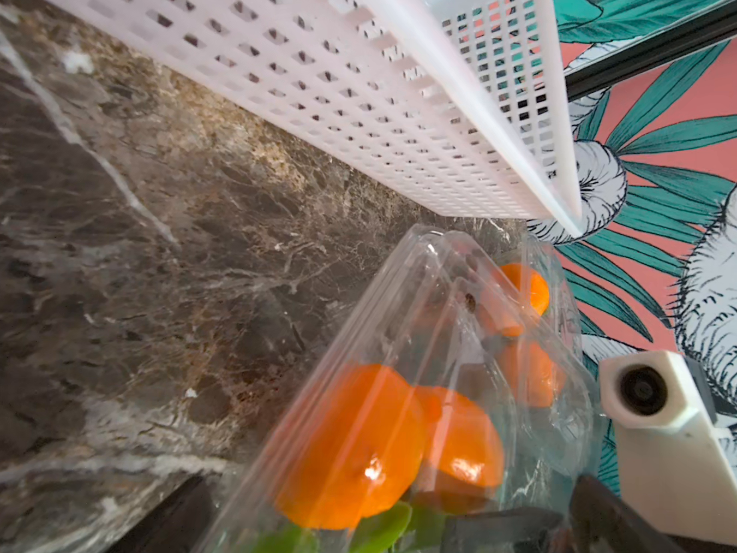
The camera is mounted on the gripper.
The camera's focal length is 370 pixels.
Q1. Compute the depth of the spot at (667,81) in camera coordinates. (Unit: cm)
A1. That's 51.2 cm.

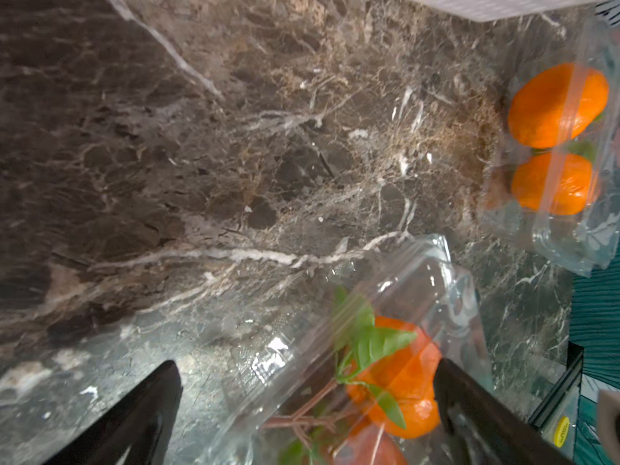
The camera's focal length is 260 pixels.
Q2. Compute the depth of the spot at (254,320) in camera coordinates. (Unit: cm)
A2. That's 14.5 cm.

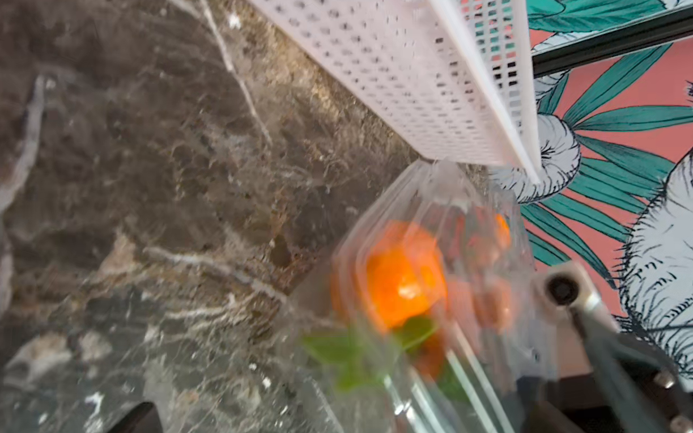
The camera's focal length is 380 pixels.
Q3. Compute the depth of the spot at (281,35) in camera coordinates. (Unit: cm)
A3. That's 22.4 cm.

